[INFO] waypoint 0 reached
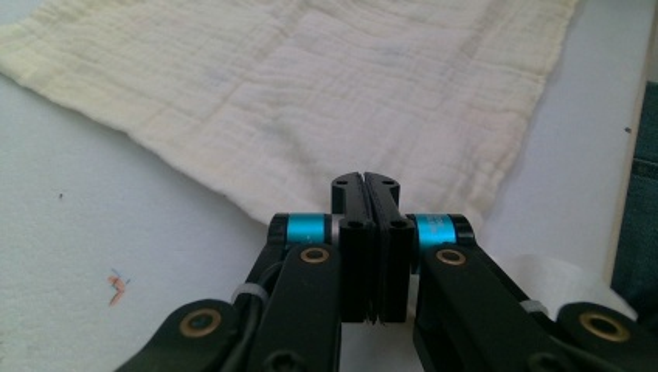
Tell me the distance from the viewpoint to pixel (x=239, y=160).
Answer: About 15.2 centimetres.
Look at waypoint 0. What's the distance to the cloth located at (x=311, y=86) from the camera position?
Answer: Close to 17.6 centimetres.
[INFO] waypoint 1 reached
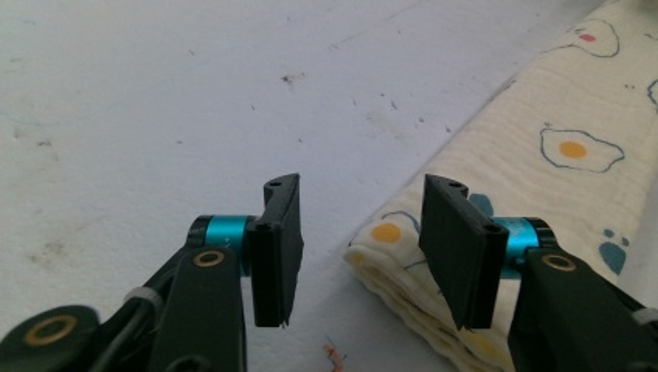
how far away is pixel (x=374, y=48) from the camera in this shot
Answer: Approximately 20.4 centimetres.
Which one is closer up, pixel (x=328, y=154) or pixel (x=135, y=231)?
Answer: Pixel (x=135, y=231) is closer.
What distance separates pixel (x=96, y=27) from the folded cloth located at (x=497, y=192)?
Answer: It's about 23.1 centimetres.
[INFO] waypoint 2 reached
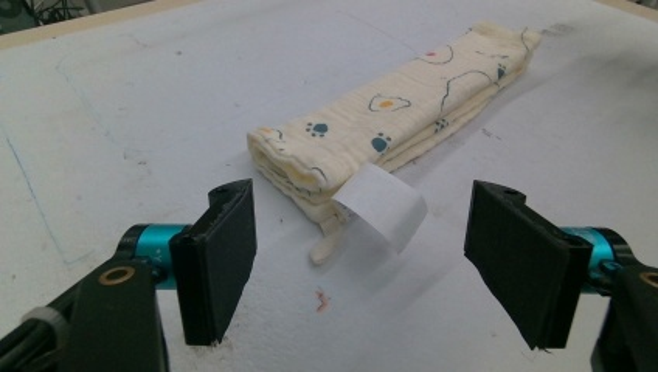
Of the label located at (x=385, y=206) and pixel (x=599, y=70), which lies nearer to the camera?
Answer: the label located at (x=385, y=206)
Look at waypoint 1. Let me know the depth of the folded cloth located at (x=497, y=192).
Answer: The folded cloth located at (x=497, y=192) sits about 11.5 centimetres away.
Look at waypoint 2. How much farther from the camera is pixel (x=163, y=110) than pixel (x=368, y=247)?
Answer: Pixel (x=163, y=110) is farther by 6.8 centimetres.
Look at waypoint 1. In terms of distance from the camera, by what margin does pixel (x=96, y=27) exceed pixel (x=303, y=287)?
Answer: Around 7.5 centimetres, I think.
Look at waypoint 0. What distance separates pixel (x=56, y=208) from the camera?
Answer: Pixel (x=56, y=208) sits about 14.1 centimetres away.
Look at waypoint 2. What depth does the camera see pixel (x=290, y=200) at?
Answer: I'd estimate 21.3 centimetres.
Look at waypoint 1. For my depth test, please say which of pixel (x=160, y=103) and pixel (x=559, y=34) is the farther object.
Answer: Pixel (x=559, y=34) is deeper.
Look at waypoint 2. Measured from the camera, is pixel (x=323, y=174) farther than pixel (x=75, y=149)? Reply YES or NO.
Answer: NO
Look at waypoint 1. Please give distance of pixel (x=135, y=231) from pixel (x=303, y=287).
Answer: Somewhere around 6.8 centimetres.
